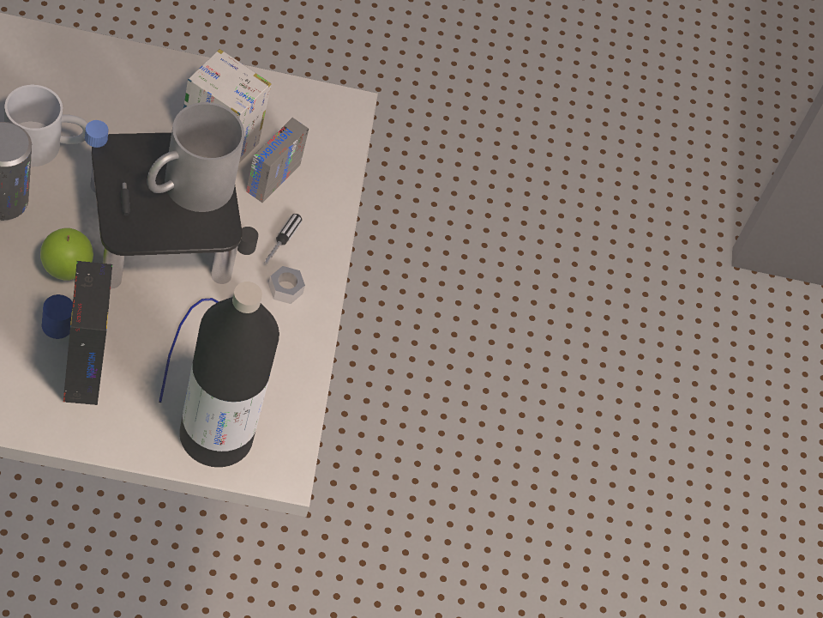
[INFO] the mug at (41, 121) depth: 2.71 m.
[INFO] point-to-point distance the point at (55, 334)–the mug at (41, 121): 0.32 m.
[INFO] depth excess of the point at (462, 542) over the box at (87, 332): 1.21 m.
[INFO] the point at (55, 334) z distance from camera: 2.55 m.
[INFO] the cap at (96, 133) vs the point at (170, 608) farther: The point at (170, 608).
[INFO] measured depth of the nut at (283, 292): 2.63 m.
[INFO] the point at (267, 293) depth (from camera): 2.65 m.
